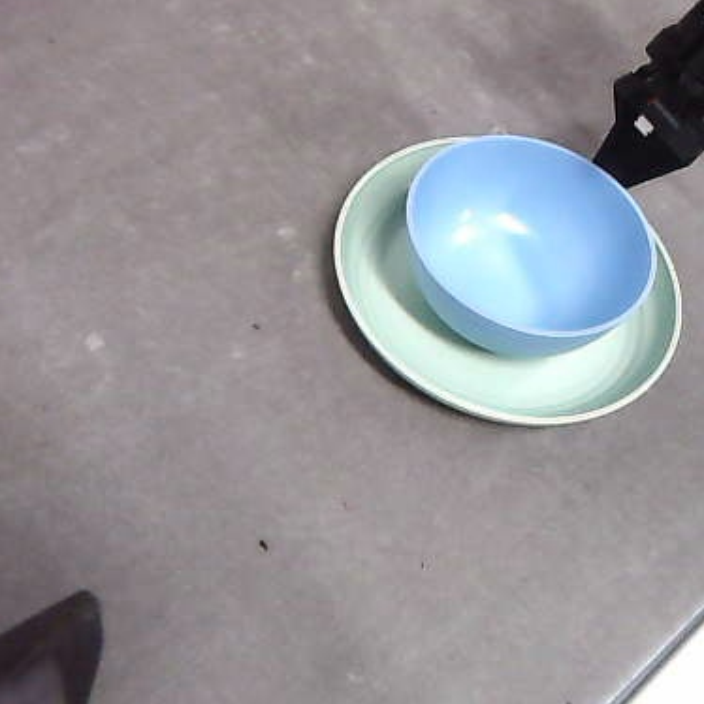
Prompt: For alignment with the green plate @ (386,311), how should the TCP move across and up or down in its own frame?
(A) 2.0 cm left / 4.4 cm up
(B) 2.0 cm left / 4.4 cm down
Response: B

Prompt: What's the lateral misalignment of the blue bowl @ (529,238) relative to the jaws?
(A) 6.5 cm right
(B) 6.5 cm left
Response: A

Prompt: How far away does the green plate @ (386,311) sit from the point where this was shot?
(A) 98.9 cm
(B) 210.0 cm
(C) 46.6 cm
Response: C

